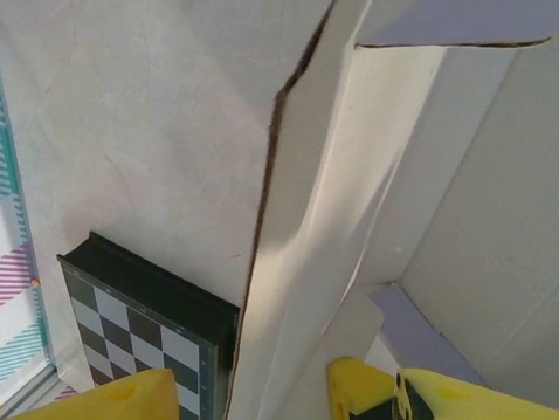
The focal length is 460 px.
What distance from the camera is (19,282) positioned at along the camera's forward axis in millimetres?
610

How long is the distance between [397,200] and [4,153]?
0.420m

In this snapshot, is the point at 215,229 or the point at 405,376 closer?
the point at 405,376

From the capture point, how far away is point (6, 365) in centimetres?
68.0

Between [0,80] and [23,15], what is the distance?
8.9 cm

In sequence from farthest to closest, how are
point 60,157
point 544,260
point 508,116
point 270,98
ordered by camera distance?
point 60,157
point 270,98
point 544,260
point 508,116

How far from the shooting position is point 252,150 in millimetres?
299

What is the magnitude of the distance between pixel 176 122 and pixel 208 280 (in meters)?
0.145

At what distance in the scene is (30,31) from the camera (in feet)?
1.136

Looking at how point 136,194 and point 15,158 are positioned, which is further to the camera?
point 15,158

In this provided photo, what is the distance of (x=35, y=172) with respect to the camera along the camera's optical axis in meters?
0.449

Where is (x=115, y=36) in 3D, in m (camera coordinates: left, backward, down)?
(0.110, -0.307, -0.116)

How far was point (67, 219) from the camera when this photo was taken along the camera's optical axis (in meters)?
0.466

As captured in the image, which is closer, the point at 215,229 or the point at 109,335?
the point at 215,229

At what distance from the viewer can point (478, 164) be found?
23.2 centimetres

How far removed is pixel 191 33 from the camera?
0.906 ft

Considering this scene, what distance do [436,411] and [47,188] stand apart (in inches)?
18.25

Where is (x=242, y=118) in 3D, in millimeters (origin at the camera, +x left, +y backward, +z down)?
(23, -290, -57)

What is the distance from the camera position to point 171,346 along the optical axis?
408 mm

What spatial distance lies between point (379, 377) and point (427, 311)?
8.2 cm

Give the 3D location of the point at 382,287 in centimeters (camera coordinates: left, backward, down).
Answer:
(-6.9, -30.4, 5.1)

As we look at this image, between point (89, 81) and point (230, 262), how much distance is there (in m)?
0.175

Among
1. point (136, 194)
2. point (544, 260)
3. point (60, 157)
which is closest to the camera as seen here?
point (544, 260)
